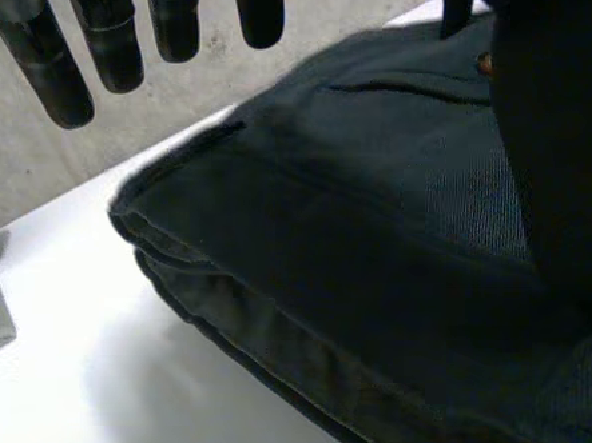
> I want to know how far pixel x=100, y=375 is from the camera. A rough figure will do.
21 centimetres
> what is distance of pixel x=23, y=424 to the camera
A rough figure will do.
20 centimetres
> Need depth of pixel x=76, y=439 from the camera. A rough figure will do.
18 centimetres
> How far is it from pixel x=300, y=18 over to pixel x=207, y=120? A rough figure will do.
20 centimetres
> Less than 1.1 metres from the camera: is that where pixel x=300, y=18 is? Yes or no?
yes
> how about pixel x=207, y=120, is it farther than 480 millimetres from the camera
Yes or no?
yes
